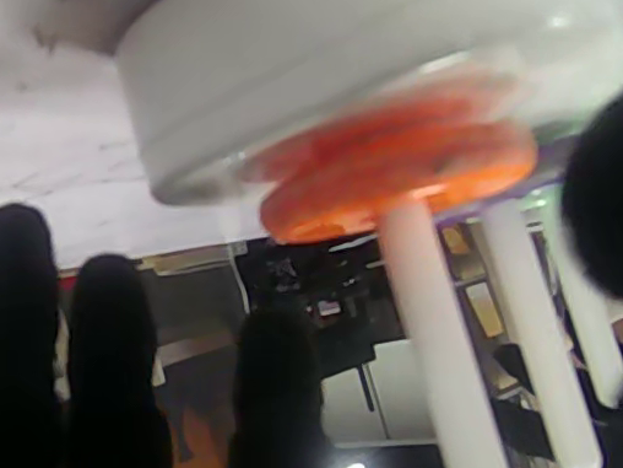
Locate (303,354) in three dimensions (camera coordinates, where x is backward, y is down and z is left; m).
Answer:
(-0.129, 0.023, 0.002)

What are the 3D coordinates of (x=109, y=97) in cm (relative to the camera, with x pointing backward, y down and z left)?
(-15.9, -3.4, 4.9)

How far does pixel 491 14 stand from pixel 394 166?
0.087 feet

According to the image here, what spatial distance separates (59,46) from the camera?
0.415 feet

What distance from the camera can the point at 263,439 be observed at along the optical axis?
0.117 m

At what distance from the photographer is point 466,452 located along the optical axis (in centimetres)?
13.3

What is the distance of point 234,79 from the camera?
11.4cm

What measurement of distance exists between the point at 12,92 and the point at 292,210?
68 millimetres

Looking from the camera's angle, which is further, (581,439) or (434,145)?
(581,439)

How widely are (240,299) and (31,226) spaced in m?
0.887

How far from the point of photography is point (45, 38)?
0.402ft

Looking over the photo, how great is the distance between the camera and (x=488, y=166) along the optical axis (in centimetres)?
12.2

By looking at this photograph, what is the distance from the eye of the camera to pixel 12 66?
0.128 m

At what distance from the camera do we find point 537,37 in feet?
0.353

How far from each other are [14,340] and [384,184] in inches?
2.63

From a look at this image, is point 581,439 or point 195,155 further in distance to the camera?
point 581,439

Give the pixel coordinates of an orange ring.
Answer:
(396, 160)
